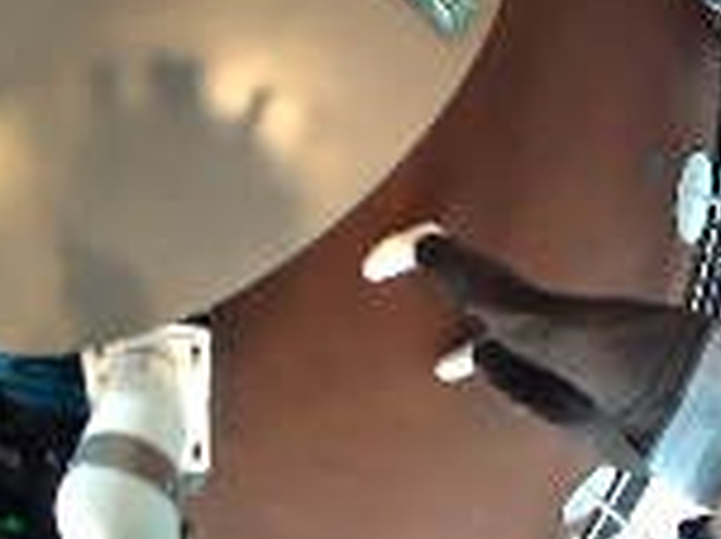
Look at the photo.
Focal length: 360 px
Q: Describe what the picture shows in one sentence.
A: A dark two-fingered gripper with pale tips reaches in from the right over a reddish-brown surface, with a large round-edged beige surface at upper left and a white jointed part at lower left.
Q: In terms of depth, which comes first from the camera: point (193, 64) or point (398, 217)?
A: point (193, 64)
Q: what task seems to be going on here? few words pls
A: unclear, gripper open with nothing held
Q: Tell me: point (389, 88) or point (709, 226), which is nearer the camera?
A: point (389, 88)
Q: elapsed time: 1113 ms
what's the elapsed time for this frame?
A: The elapsed time is 1113 ms.
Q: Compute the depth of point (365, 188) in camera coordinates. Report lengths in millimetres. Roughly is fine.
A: 299 millimetres
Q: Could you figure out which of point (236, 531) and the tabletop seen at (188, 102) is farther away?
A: point (236, 531)
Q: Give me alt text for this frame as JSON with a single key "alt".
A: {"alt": "Blurry view of a dark gripper with two pale fingertips over a reddish-brown surface, next to a large rounded beige surface and a white robot-like part"}
